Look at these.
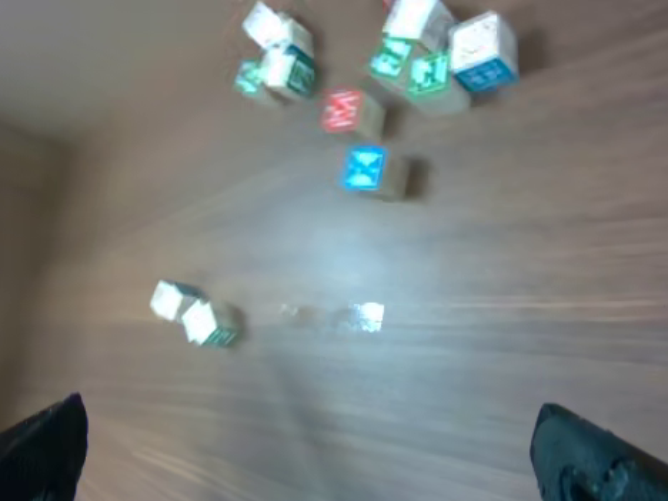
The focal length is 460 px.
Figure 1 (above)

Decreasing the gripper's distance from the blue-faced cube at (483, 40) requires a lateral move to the right.
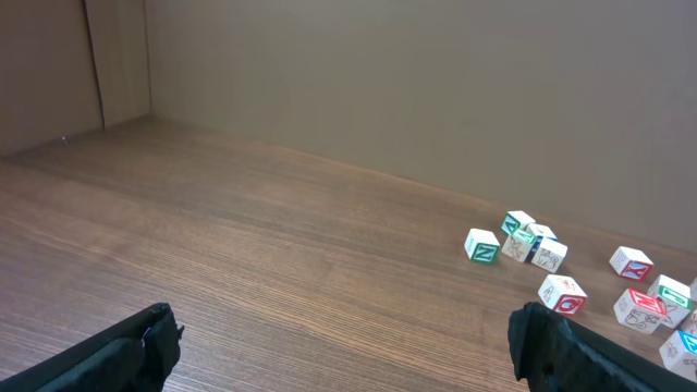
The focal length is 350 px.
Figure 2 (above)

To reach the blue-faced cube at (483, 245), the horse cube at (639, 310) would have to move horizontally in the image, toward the left.
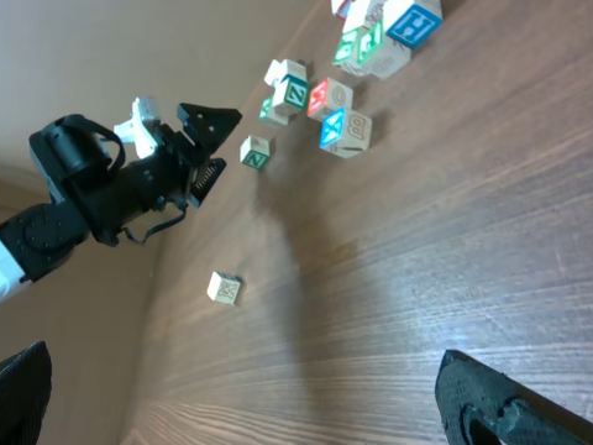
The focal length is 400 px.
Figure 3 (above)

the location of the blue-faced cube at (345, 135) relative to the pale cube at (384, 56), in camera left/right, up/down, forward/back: 3 cm to the left, 6 cm down and 1 cm forward
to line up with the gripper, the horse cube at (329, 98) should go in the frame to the left.
